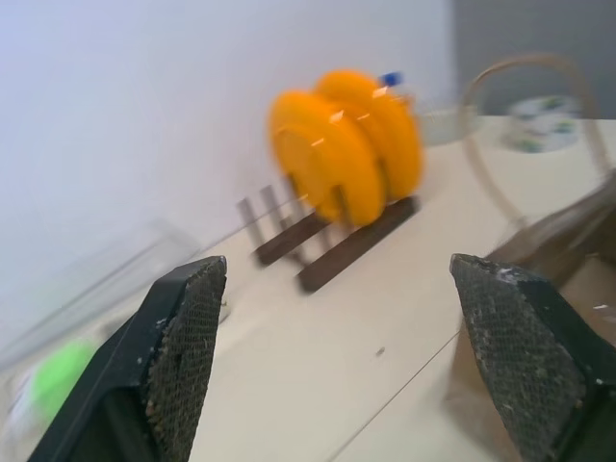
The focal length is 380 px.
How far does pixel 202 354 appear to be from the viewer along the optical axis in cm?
8.2

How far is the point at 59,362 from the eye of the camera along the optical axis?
14.49 inches

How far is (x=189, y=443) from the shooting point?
2.93 inches

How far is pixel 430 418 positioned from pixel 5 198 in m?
0.513

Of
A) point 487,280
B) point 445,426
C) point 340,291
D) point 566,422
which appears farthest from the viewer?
point 340,291

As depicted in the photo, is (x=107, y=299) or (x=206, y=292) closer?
(x=206, y=292)

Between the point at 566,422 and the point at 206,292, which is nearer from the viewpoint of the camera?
the point at 566,422

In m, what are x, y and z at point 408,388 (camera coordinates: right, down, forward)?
(0.077, 0.119, 0.289)

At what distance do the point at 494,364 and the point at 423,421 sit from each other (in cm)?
21.4

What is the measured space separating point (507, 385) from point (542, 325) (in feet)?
0.060

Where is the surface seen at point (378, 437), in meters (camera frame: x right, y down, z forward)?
(0.049, 0.143, 0.264)

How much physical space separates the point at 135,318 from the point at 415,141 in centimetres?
43.6

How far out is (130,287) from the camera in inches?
21.62

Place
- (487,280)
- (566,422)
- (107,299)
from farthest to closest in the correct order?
(107,299) → (487,280) → (566,422)

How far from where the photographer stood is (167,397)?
0.064 metres

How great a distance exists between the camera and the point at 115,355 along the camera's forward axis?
6.1cm

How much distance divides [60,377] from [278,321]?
0.216 meters

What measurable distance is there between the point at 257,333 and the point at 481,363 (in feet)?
1.055

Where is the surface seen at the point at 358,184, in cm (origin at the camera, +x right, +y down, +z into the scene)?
(5.9, -5.7, 44.3)

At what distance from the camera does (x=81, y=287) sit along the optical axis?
514 mm

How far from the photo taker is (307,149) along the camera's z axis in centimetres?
47.7

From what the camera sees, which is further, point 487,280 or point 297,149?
point 297,149

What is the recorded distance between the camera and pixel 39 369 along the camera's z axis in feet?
1.208
